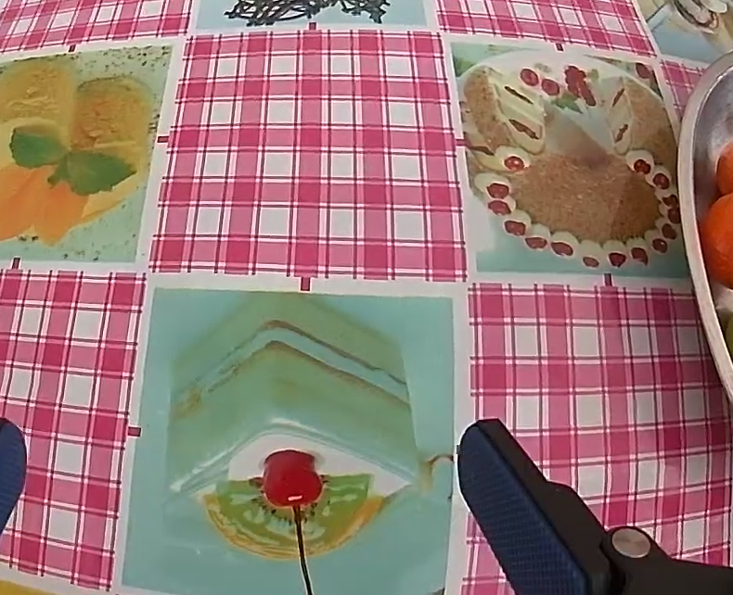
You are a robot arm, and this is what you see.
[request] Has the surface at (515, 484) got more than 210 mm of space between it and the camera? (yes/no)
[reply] No
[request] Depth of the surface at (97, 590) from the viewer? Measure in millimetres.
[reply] 169 mm
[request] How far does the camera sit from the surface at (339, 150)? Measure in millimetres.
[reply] 229 mm
